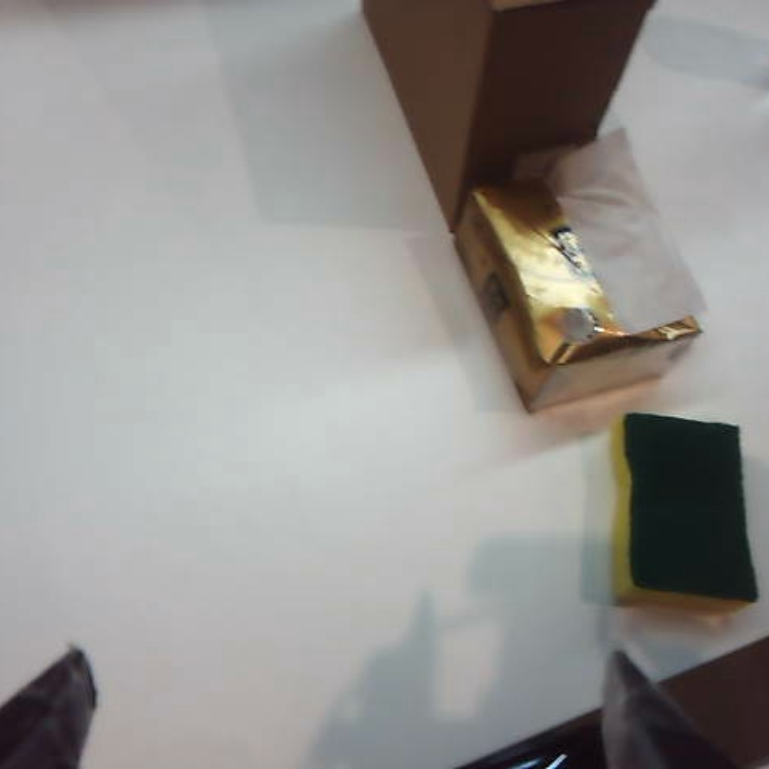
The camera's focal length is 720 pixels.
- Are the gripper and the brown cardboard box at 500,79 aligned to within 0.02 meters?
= No
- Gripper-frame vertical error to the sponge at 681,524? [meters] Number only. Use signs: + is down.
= 0.180
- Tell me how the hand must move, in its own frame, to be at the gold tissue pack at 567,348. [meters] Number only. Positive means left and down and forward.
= (-0.092, 0.100, 0.304)
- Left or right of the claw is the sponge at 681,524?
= right
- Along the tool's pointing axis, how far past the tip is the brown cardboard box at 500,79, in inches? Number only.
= 14.2
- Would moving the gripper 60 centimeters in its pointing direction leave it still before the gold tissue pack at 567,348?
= No
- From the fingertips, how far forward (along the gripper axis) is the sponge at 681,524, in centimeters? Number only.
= 24.9
